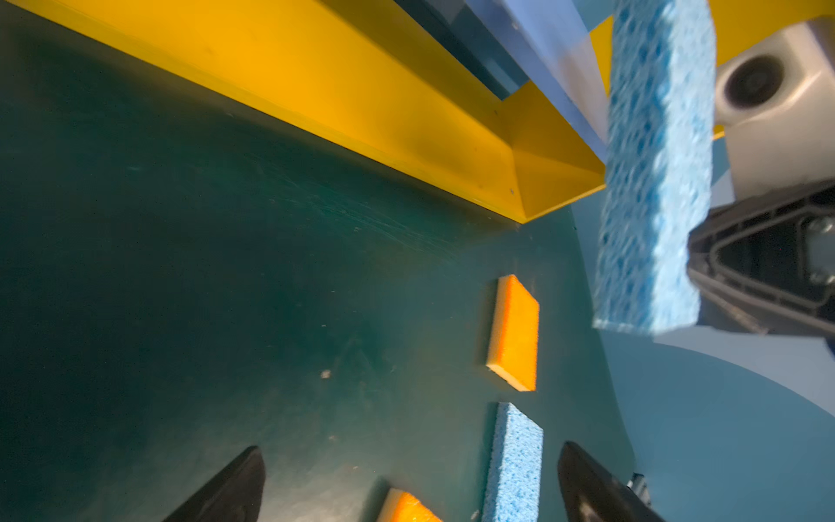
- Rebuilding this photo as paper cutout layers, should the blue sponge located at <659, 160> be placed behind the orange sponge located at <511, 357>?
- no
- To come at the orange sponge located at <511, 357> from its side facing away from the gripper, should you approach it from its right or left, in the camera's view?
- right
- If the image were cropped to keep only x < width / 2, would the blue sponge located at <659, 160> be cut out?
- yes
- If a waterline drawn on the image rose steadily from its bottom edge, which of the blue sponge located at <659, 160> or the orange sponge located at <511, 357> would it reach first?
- the orange sponge
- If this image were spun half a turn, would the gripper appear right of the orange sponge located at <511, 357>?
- yes
